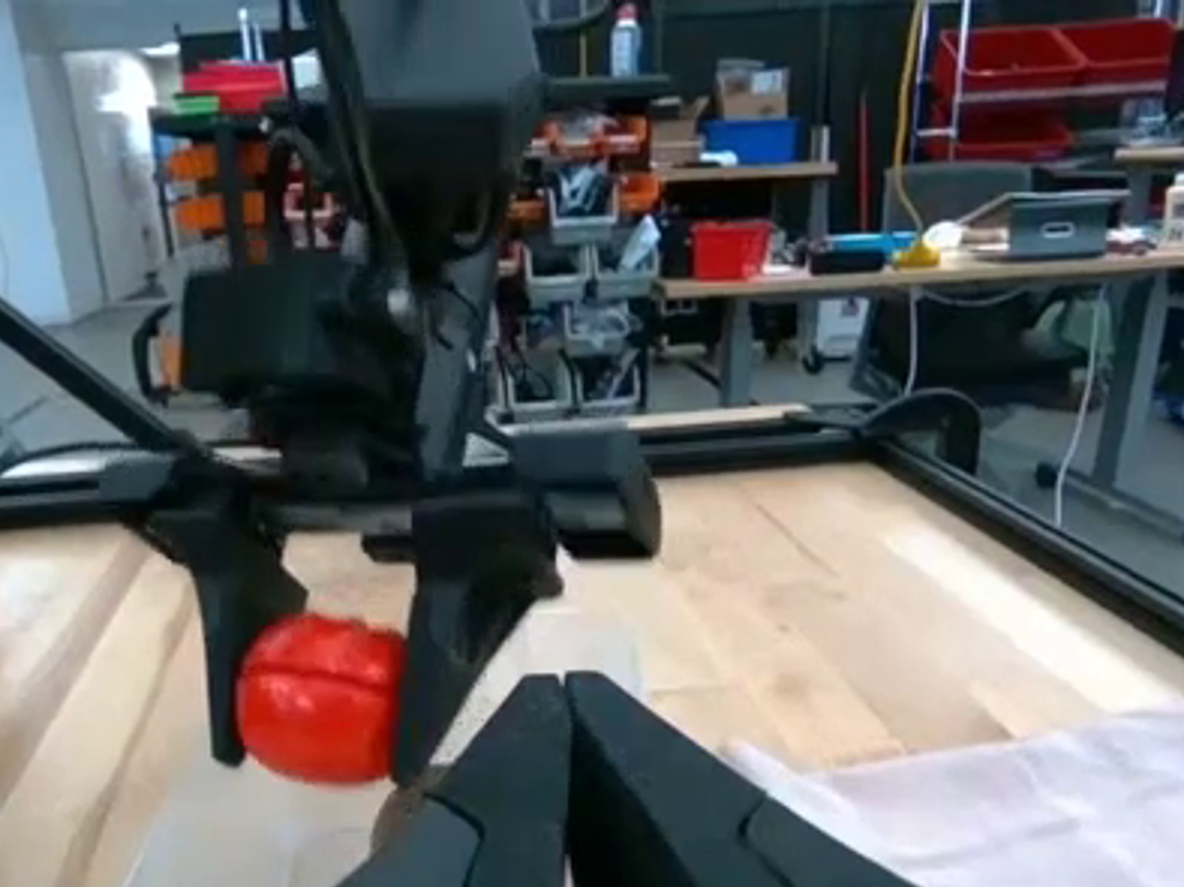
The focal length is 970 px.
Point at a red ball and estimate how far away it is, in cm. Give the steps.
Location: (317, 699)
Endpoints: (307, 780), (328, 616)
Apparent size = √((328 - 307)² + (780 - 616)²) = 165 px
Real size ≈ 4.6 cm
Depth = focal length × real size / apparent size = 970 × 4.6 / 165 = 27.0 cm
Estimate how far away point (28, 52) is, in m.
4.611
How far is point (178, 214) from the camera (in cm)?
279.4
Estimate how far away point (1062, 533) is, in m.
0.558
